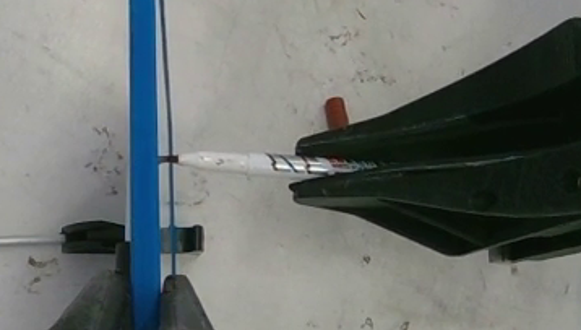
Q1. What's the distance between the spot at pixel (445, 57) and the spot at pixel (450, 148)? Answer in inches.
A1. I get 8.7in.

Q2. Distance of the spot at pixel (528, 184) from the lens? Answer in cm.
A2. It's roughly 25.5cm from the lens.

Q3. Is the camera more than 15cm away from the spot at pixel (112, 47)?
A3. Yes.

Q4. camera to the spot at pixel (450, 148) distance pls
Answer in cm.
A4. Depth: 29.3cm.

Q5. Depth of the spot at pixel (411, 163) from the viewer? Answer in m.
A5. It's 0.305m away.

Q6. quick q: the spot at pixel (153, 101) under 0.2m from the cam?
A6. Yes.

